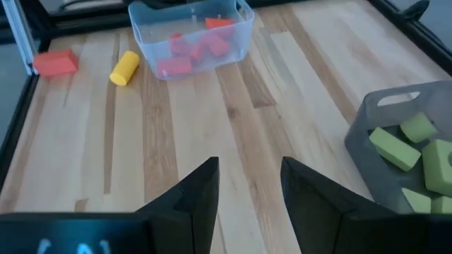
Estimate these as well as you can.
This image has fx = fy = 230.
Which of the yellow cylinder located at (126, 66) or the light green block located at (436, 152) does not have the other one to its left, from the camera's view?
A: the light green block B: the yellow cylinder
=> B
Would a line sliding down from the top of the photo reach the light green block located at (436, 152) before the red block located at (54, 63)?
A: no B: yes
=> A
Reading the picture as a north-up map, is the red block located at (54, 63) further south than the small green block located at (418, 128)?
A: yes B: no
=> B
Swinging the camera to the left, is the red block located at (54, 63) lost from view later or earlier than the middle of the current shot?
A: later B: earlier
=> A
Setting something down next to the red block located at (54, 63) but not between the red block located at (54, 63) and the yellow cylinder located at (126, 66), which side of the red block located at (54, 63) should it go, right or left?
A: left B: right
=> A
